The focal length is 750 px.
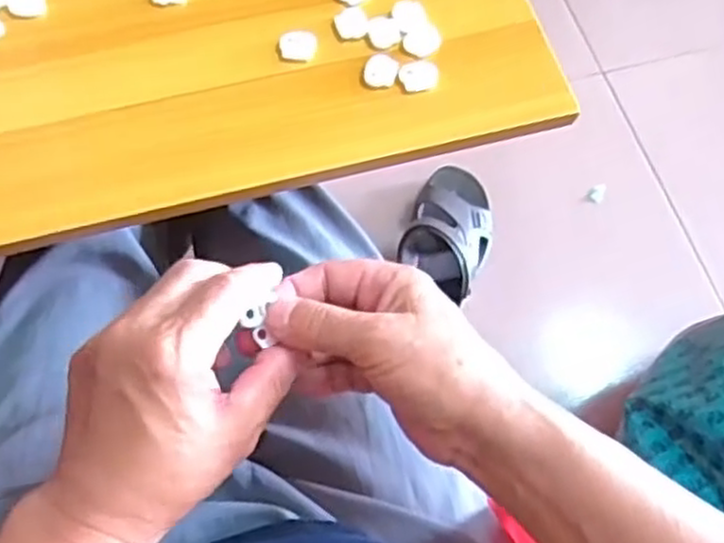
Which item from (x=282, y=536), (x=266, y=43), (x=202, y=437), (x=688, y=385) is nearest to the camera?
(x=202, y=437)

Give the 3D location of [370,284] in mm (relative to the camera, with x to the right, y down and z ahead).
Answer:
(4, 6, 383)

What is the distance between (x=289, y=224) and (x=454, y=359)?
0.789 ft

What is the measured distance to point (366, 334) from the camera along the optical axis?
34.5 cm

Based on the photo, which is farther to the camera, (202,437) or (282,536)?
(282,536)

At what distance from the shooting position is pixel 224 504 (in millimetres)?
420

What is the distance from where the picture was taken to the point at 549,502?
34.2 centimetres

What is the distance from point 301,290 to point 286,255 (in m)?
0.149

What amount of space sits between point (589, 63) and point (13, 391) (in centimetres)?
95.2

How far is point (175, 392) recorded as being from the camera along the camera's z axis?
1.042ft

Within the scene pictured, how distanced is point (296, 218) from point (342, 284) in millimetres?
172

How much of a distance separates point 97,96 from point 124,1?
69 mm

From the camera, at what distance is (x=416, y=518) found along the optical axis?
436 mm

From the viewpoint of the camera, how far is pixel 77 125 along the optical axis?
473mm

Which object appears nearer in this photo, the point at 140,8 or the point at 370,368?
the point at 370,368

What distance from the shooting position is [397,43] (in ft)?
1.576

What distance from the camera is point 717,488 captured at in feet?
2.096

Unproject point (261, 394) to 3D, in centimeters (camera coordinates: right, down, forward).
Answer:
(-4.7, 5.8, 35.5)

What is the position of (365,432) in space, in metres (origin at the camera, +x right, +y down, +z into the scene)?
(0.002, 0.097, 0.460)

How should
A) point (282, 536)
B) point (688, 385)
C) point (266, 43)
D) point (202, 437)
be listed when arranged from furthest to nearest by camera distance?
point (688, 385)
point (266, 43)
point (282, 536)
point (202, 437)

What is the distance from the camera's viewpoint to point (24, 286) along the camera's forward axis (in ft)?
1.629

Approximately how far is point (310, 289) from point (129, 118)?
0.184 meters

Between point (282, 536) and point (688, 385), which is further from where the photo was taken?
point (688, 385)
